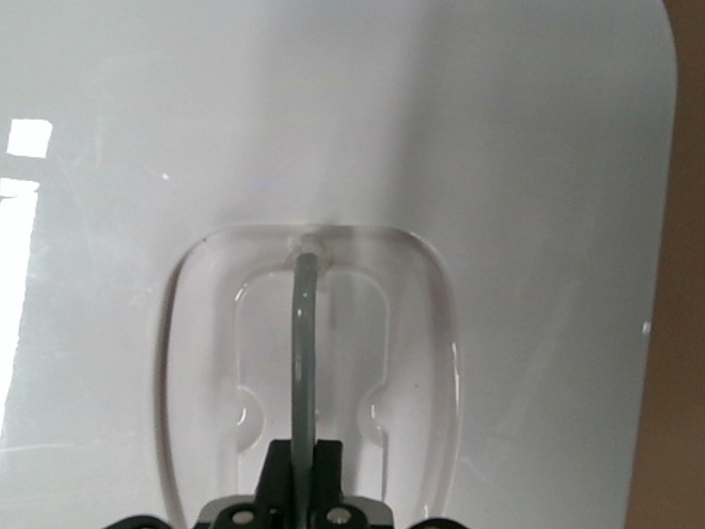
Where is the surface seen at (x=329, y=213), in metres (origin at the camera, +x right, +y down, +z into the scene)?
(-0.008, -0.019, 0.208)

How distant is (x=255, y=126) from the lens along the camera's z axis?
0.649ft

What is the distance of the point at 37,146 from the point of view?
190 millimetres

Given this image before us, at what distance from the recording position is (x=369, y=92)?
200 millimetres

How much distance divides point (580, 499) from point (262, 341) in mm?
150

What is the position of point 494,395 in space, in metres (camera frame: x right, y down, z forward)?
(0.057, 0.053, 0.228)

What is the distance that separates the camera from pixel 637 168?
0.220m

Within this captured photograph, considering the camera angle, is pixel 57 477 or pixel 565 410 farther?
pixel 565 410

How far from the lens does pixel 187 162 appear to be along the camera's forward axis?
7.78 inches

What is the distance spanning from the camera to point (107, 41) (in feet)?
0.611

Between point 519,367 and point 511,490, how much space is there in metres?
0.052

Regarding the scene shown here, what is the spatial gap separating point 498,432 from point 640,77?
0.147 m

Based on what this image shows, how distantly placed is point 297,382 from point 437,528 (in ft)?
0.224

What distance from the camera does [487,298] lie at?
220mm

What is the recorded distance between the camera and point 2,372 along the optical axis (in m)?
0.201

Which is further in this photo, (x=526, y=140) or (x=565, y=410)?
(x=565, y=410)

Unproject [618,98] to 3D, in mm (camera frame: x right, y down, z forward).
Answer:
(100, -63, 213)

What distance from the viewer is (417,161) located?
0.679ft

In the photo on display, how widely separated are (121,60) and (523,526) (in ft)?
0.779

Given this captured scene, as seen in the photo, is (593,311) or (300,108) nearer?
(300,108)

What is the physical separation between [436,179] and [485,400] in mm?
90
